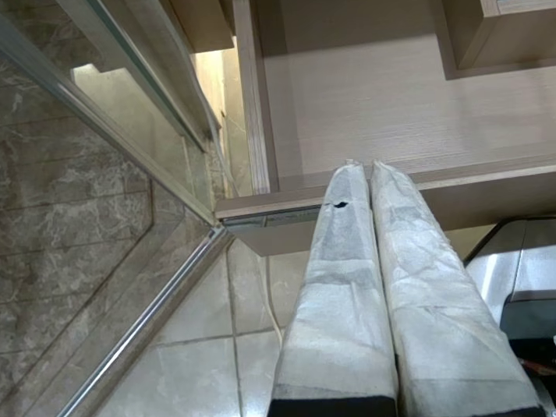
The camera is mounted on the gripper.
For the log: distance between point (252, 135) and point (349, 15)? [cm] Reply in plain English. Straight-line distance, point (252, 135) to point (349, 15): 25.7cm.
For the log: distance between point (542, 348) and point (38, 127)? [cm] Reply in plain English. Straight-line distance, point (542, 348) to point (38, 127): 84.4cm.
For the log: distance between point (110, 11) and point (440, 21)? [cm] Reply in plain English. Straight-line distance, point (110, 11) to point (440, 21): 39.2cm.
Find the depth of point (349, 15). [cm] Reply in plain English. The camera is separated from point (349, 15) by 63.6cm.
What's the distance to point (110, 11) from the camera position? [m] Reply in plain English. Relative to the camera, point (110, 11) sits at a depth of 0.472m.
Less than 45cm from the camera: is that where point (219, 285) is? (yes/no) No
